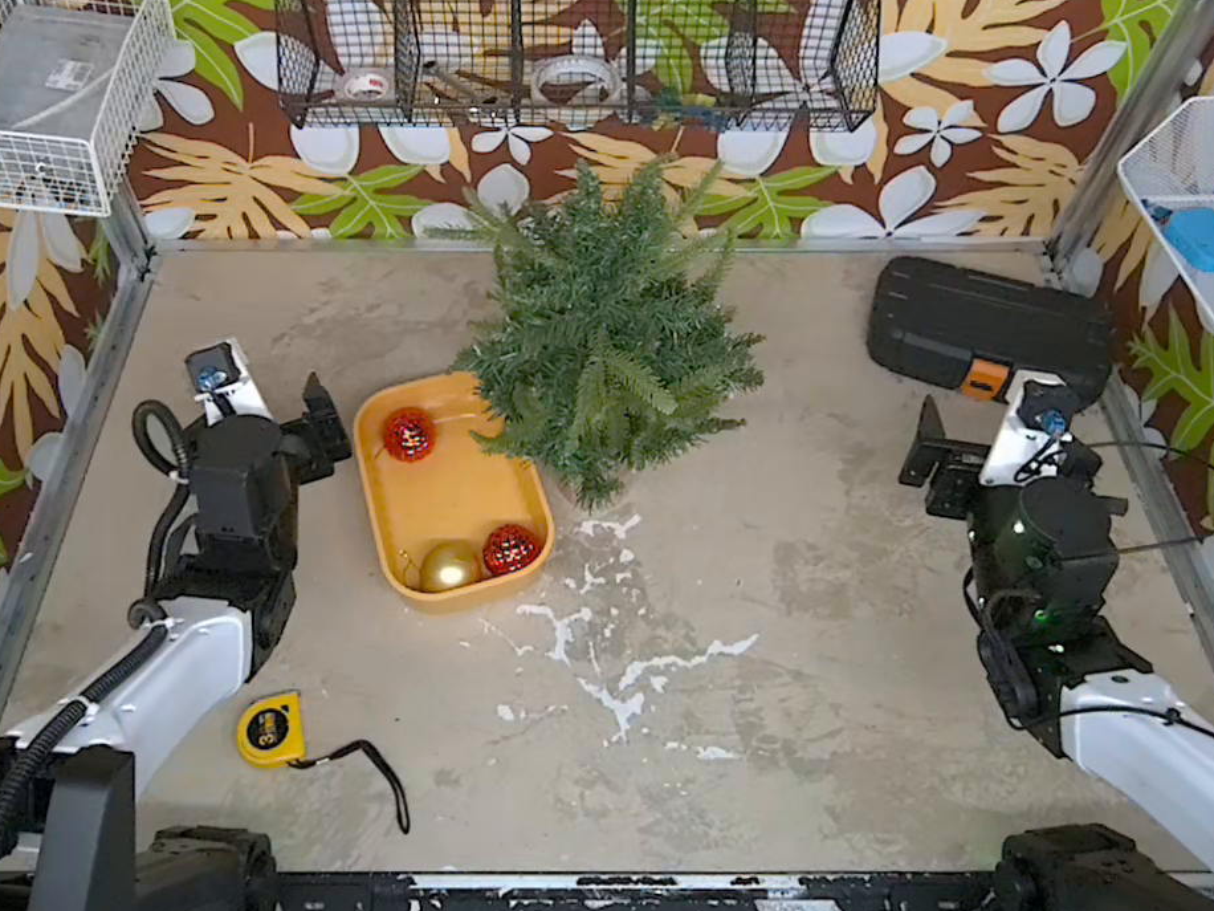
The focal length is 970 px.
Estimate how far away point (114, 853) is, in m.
0.436
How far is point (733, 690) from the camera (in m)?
0.883
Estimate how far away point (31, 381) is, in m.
1.037
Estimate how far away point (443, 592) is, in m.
0.884
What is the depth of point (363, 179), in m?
1.196
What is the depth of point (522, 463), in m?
0.808
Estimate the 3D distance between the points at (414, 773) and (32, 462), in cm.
54.2
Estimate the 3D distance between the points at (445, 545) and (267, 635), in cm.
29.4
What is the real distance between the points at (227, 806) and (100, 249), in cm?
69.4
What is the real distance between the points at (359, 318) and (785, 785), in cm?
67.5
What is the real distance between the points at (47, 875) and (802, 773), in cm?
61.9
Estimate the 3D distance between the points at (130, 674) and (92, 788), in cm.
10.5
